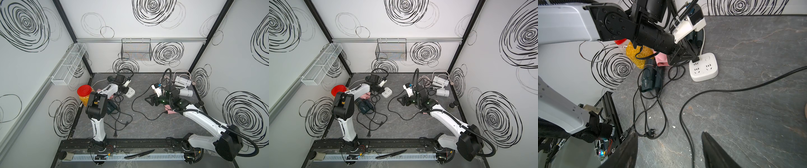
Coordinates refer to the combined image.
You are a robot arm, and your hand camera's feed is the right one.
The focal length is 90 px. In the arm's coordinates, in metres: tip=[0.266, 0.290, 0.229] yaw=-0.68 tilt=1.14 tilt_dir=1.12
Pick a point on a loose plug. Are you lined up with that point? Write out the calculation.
Loose plug: pixel (652, 133)
Going straight down, the gripper lands at: (705, 149)
Offset right in the image: about -0.180 m
Offset up in the image: about 0.049 m
Image right, in the arm's axes = (cos(yaw), sin(yaw)) = (cos(-0.68), sin(-0.68)) = (0.778, -0.629)
Image up, in the arm's axes = (-sin(yaw), cos(yaw)) = (0.629, 0.778)
Move = offset right * image right + offset up * image up = -0.180 * (0.778, -0.629) + 0.049 * (0.629, 0.778) = (-0.109, 0.151) m
Target = tip + move = (0.266, 0.290) + (-0.109, 0.151) = (0.157, 0.441) m
Length of the move = sqrt((-0.109)^2 + 0.151^2) = 0.186 m
Lined up (within 0.02 m)? 0.186 >= 0.02, so no
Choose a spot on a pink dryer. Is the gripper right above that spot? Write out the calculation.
Pink dryer: pixel (660, 58)
Going straight down, the gripper lands at: (705, 149)
Offset right in the image: about -0.128 m
Offset up in the image: about 0.346 m
Image right, in the arm's axes = (cos(yaw), sin(yaw)) = (cos(-0.68), sin(-0.68)) = (0.778, -0.629)
Image up, in the arm's axes = (-sin(yaw), cos(yaw)) = (0.629, 0.778)
Move = offset right * image right + offset up * image up = -0.128 * (0.778, -0.629) + 0.346 * (0.629, 0.778) = (0.118, 0.350) m
Target = tip + move = (0.266, 0.290) + (0.118, 0.350) = (0.384, 0.640) m
Length of the move = sqrt(0.118^2 + 0.350^2) = 0.369 m
Lined up (within 0.02 m)? 0.369 >= 0.02, so no
